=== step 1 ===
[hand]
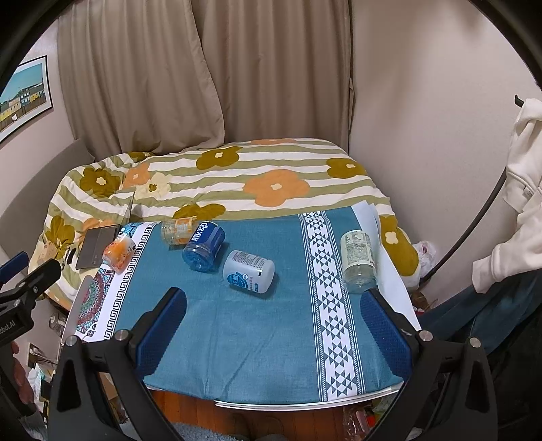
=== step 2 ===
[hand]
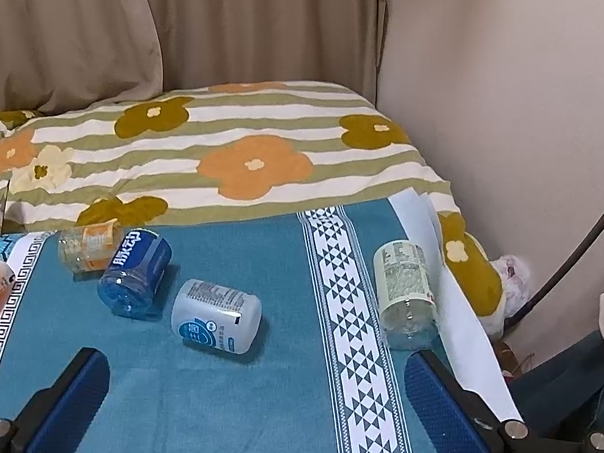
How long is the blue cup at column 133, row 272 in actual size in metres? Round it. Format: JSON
{"estimate_m": 0.11}

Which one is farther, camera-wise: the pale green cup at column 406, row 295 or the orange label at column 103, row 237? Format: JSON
{"estimate": "orange label"}

